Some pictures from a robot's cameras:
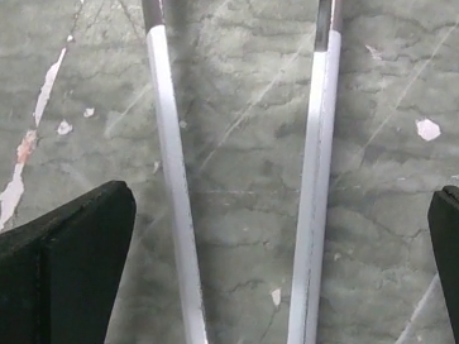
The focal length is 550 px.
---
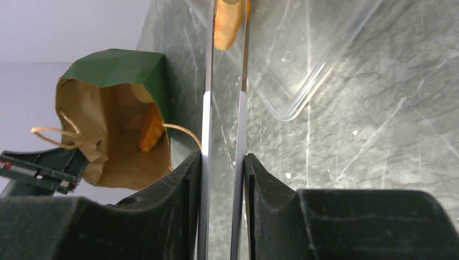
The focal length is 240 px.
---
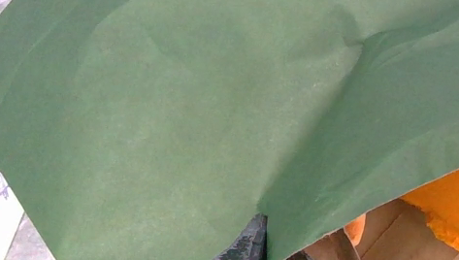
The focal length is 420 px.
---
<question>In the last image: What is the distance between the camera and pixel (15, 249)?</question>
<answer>about 34.4 cm</answer>
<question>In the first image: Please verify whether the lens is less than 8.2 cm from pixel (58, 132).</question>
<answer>no</answer>
